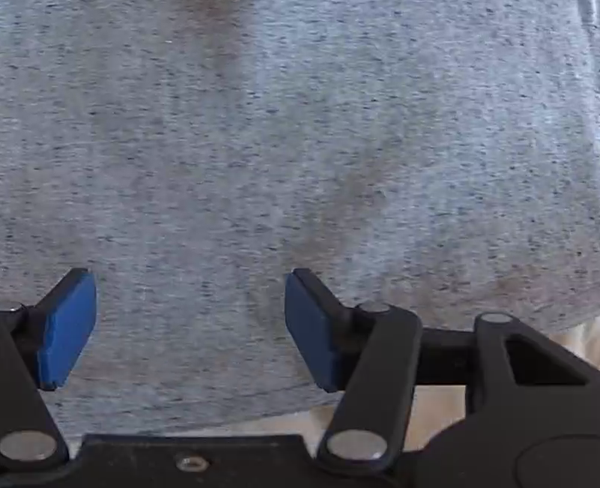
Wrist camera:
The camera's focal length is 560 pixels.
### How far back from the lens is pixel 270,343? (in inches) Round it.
8

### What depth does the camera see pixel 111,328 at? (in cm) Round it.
19

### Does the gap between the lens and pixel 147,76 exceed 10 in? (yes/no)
No

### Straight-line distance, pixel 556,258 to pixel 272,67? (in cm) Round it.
15

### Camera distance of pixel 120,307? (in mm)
192

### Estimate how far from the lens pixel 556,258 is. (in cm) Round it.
23

